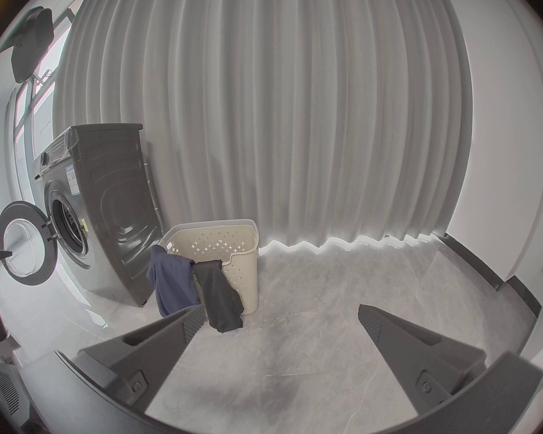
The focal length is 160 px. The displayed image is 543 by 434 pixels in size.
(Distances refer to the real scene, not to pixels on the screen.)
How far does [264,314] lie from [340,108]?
1.081 m

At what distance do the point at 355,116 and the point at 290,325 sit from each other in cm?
111.7

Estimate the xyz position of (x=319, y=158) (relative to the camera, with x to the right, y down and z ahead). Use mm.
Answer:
(270, -332, 883)

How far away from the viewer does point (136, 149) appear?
2.101ft

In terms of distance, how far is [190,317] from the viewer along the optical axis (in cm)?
7.9

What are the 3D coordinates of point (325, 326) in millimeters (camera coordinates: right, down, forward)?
(225, 459, 581)

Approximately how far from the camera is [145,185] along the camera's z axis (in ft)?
2.391

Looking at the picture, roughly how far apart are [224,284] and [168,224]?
758mm

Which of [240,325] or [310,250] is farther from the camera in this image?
[310,250]

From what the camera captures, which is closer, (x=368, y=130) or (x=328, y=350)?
(x=328, y=350)

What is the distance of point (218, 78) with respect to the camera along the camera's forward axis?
65.8 centimetres

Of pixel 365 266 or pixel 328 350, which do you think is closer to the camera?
pixel 328 350

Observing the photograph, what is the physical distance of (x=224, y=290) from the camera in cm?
50.0

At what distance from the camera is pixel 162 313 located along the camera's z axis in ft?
1.557

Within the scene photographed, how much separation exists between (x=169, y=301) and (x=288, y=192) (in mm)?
790

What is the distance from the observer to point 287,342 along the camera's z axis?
1.747ft

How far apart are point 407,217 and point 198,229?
1367 mm

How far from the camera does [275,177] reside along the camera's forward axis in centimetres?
94.6

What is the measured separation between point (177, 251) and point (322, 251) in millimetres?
873

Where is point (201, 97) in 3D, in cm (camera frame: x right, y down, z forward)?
(-39.7, -67.4, 77.1)

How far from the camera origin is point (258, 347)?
0.514 metres
